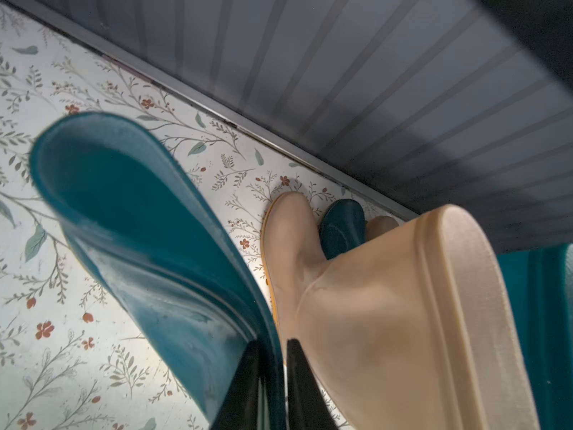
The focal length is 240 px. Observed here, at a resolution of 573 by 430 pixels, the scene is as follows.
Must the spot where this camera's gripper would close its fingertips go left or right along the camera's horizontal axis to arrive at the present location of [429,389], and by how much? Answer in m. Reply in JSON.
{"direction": "right", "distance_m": 0.085}

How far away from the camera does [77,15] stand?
336 mm

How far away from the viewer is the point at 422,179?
46.2 centimetres

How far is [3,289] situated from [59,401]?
0.411 feet

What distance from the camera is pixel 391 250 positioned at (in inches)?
6.67

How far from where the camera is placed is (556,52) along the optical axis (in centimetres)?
25.1

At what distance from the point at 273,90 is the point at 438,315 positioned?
1.133 ft

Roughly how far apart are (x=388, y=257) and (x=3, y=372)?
1.243 feet

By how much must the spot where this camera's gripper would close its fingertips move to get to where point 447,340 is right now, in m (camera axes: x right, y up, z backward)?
(0.089, -0.011, -0.035)

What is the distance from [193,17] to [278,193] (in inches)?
9.90

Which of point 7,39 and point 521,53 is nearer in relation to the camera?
point 521,53

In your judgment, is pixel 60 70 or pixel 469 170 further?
pixel 469 170

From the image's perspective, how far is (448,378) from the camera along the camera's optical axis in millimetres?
130

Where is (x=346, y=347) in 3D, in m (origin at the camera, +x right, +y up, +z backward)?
(0.051, -0.106, -0.211)

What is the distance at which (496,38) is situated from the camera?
25.1 cm

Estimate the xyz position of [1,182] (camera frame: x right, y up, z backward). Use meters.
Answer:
(-0.326, 0.035, -0.253)

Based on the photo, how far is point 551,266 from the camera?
0.556ft

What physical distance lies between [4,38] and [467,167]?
2.230ft

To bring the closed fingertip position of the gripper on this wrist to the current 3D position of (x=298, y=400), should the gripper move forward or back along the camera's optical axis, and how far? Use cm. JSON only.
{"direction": "back", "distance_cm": 3.0}

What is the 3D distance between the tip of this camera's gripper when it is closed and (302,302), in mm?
202

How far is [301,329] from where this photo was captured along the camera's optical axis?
0.28 m

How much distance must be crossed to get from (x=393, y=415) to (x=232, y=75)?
0.41m

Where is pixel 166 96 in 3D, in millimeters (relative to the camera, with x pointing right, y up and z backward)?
(-185, 170, -357)

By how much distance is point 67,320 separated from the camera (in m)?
0.25

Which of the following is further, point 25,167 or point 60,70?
point 60,70

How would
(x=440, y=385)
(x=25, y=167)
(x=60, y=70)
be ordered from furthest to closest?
(x=60, y=70) > (x=25, y=167) > (x=440, y=385)

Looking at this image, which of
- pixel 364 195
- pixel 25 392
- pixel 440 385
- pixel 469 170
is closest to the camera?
pixel 440 385
